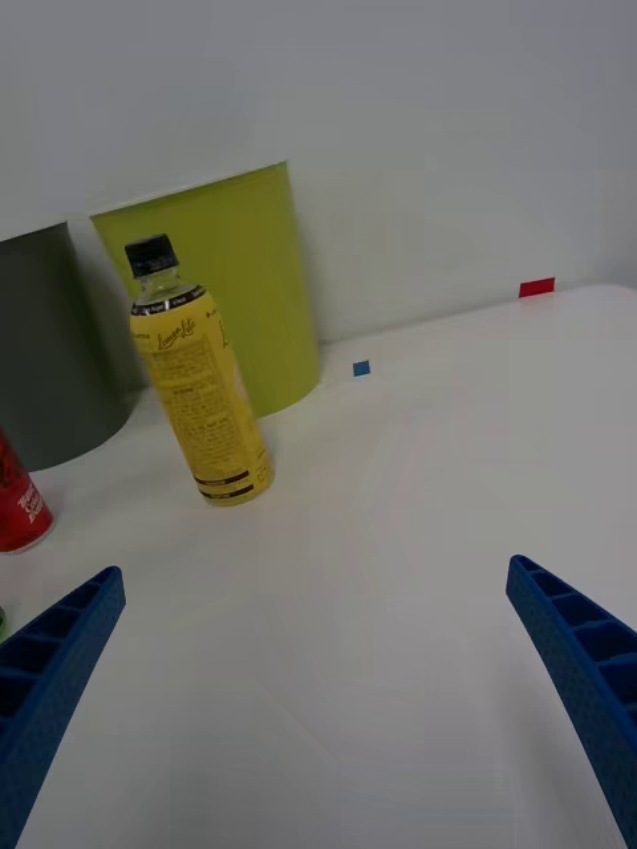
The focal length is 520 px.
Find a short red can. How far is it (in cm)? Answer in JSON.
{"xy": [23, 514], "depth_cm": 42.3}
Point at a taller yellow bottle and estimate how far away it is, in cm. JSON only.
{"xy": [185, 342], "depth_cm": 35.0}
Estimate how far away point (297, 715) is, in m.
0.252
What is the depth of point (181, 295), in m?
0.349
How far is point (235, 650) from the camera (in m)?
0.294
